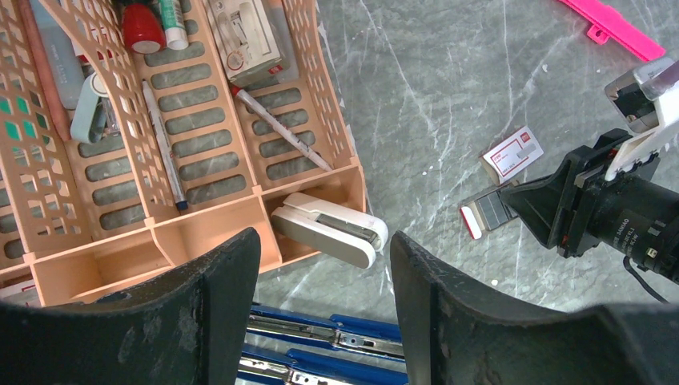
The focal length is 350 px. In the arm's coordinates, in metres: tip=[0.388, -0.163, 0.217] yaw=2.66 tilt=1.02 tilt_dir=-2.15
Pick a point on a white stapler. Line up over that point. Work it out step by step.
White stapler: pixel (343, 232)
Going straight down, the gripper lands at: (301, 236)
Gap right in the image: about 0.033 m
Gap up in the image: about 0.004 m
Image right, in the arm's axes = (cos(yaw), sin(yaw)) = (cos(2.66), sin(2.66)) = (-0.886, 0.463)
Image up, in the arm's axes = (-sin(yaw), cos(yaw)) = (-0.463, -0.886)
Move = gap right * image right + gap up * image up = 0.033 * (-0.886, 0.463) + 0.004 * (-0.463, -0.886) = (-0.031, 0.012) m
Goal = tip + move = (0.388, -0.163) + (-0.031, 0.012) = (0.357, -0.151) m
Distance to move = sqrt((-0.031)^2 + 0.012^2) = 0.033 m
Lined up before the move (within 0.02 m)? 0.033 >= 0.02, so no
